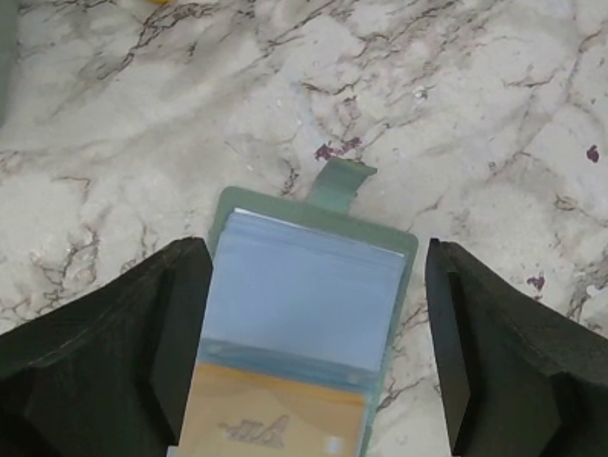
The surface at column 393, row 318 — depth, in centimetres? Looks like 30.9 centimetres.
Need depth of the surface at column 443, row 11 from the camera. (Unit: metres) Roughly 0.315 metres from the viewpoint.
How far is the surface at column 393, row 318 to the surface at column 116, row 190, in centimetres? I'd say 15.3 centimetres.
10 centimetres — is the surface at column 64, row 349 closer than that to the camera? Yes.
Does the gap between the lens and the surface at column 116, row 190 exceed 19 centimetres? Yes.
